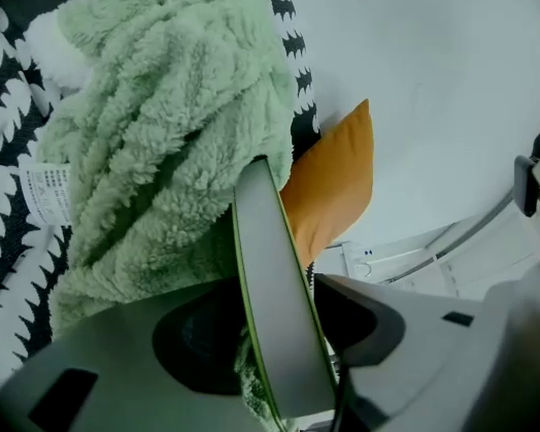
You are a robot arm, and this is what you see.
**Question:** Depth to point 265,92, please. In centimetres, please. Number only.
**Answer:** 8.3

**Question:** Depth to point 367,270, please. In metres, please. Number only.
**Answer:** 1.335

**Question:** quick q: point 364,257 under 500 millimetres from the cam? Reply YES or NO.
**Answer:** NO

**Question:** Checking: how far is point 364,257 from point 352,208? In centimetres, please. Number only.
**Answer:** 87.1

